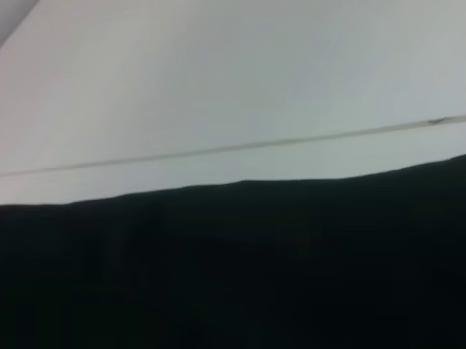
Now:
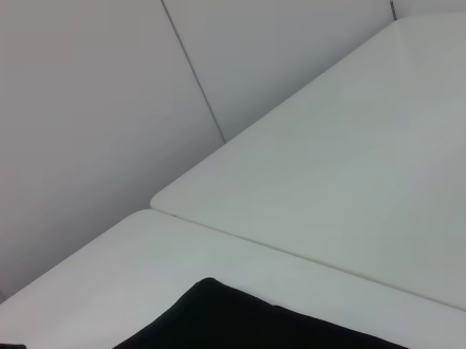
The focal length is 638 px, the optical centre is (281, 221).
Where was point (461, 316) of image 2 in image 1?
[199, 158]
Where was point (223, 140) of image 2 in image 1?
out of view
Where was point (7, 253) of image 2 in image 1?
out of view
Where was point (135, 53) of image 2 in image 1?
out of view
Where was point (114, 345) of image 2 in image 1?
out of view
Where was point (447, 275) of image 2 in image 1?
[183, 128]
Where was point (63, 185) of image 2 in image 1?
out of view
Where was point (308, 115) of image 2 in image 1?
[35, 38]
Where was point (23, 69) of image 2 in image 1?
out of view
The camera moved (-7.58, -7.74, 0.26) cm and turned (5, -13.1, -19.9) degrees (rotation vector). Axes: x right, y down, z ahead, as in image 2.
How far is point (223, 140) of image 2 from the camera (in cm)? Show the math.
Match in image 1: out of view, so can't triangulate
Estimated depth ~ 101.9 cm
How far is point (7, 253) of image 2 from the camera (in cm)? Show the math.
Match in image 1: out of view, so can't triangulate
Estimated depth ~ 86.5 cm
